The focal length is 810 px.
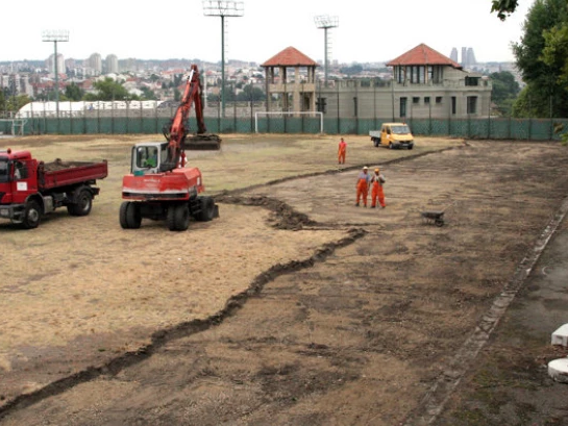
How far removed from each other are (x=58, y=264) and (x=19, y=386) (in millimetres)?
8357

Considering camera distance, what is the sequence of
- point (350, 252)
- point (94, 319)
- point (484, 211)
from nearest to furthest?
1. point (94, 319)
2. point (350, 252)
3. point (484, 211)

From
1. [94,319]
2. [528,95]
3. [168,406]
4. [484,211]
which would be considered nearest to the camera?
[168,406]

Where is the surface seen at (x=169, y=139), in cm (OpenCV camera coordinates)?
(-369, -238, 2584)

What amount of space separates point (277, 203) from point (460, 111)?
52876mm

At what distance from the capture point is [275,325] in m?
14.4

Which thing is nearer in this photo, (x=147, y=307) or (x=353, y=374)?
(x=353, y=374)

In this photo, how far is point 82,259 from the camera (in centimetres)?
1984

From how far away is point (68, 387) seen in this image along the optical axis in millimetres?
11408

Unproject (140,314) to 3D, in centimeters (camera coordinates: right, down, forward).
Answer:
(-269, 189, 1500)

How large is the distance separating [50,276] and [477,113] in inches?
2619

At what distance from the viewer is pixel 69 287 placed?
16.9m

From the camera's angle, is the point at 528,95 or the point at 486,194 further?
the point at 528,95

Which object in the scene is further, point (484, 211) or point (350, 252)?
point (484, 211)

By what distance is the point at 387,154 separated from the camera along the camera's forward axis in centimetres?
5135

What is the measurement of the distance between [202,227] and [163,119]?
55638 millimetres

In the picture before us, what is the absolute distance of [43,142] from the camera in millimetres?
66054

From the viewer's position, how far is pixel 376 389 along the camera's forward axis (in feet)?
37.4

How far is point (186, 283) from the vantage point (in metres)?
17.3

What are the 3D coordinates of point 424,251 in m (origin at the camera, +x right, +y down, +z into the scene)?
(3.65, 1.00, 21.01)

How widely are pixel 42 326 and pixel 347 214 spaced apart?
14.5 meters

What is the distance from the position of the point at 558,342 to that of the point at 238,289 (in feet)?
21.5

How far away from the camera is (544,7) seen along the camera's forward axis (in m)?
66.3
